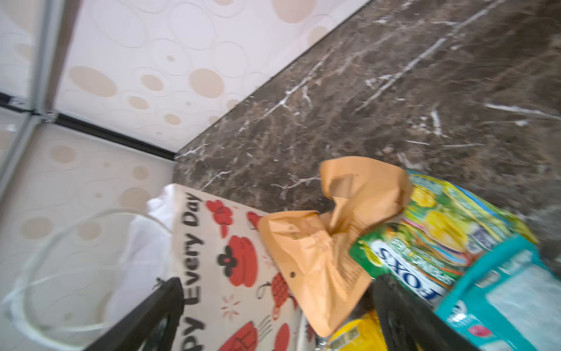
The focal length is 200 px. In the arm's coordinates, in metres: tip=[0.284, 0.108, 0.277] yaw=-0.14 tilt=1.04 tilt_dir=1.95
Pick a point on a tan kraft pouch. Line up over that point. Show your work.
Tan kraft pouch: pixel (318, 267)
Going straight down, the gripper lands at: (390, 267)
Error right in the image ≈ -0.075 m
Error up in the image ≈ 0.002 m
Image right, in the arm's axes = (cos(yaw), sin(yaw)) = (cos(-0.14), sin(-0.14)) = (0.990, -0.140)
Image up, in the arm's axes = (-sin(yaw), cos(yaw)) = (0.140, 0.990)
Move = error right · image right + error up · image up = -0.075 · (0.990, -0.140) + 0.002 · (0.140, 0.990) = (-0.074, 0.012) m
New position = tip + move = (0.284, 0.108) + (-0.074, 0.012) = (0.210, 0.120) m
Distance to move = √((-0.074)² + 0.012²) = 0.075 m
Lined up before the move (within 0.02 m)? 0.075 ≥ 0.02, so no
